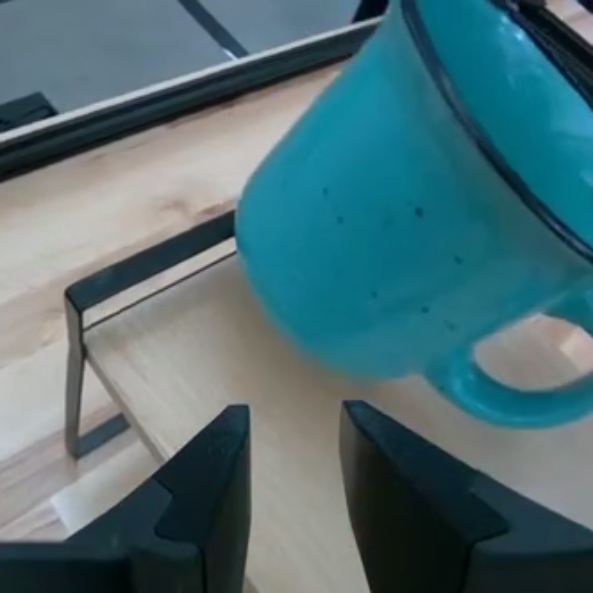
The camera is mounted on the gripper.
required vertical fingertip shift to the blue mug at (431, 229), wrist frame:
Up by 1 in
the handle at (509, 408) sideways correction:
Right by 3 in
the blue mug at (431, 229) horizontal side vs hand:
Right
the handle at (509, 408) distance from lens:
8 in
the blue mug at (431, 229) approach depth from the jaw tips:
2 in
